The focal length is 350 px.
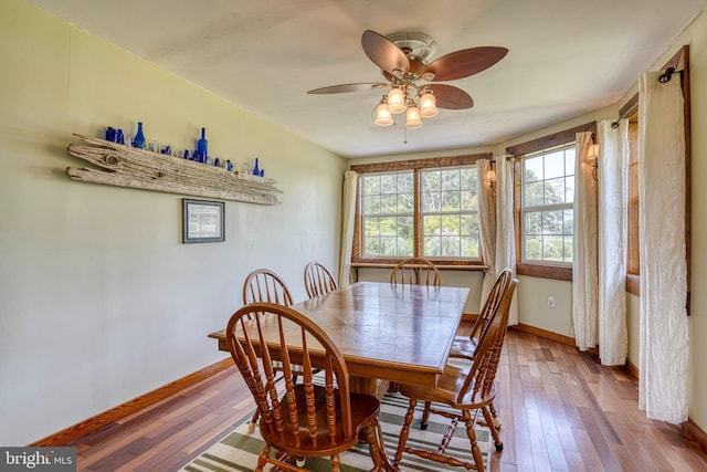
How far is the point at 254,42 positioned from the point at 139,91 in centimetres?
87

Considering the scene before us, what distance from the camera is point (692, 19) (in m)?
1.96

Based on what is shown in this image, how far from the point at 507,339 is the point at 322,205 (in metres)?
2.74

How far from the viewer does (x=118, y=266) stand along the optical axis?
7.29ft

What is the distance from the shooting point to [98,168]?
82.4 inches

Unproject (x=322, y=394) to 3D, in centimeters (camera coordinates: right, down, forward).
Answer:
(-14, 71, 160)

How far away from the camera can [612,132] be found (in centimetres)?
310

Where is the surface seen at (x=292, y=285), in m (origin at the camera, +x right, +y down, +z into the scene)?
(-0.69, 0.56, 4.00)

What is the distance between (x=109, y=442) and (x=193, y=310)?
98 centimetres

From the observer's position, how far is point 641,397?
87.1 inches

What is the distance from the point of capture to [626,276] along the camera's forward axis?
304 cm

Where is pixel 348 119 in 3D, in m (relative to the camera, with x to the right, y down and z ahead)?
(-0.05, -1.17, 3.57)

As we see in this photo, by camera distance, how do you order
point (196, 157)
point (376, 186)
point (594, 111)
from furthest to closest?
point (376, 186) > point (594, 111) > point (196, 157)

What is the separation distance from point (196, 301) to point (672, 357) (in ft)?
10.4

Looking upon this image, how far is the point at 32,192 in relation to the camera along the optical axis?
182cm

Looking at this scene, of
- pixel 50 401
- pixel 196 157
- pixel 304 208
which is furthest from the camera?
pixel 304 208

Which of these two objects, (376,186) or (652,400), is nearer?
(652,400)

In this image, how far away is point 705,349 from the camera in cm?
191

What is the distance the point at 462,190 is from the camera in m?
4.82

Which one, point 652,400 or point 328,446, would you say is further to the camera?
point 652,400

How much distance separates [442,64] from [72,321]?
8.02 feet

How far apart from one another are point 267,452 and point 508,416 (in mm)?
1627
